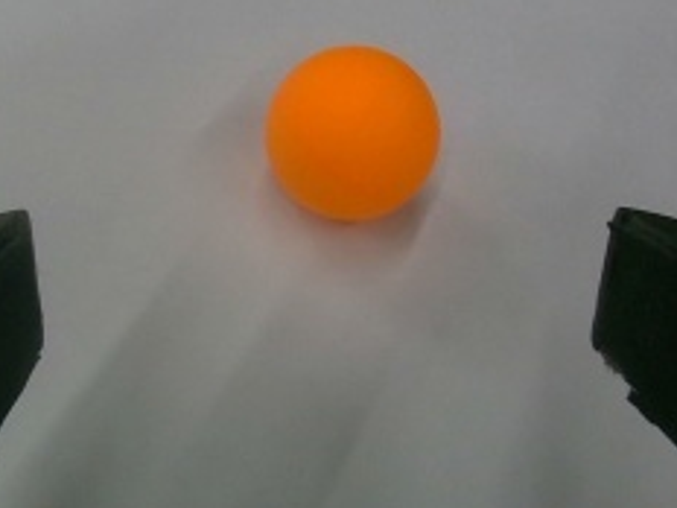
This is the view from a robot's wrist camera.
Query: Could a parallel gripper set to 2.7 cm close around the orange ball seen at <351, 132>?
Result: no
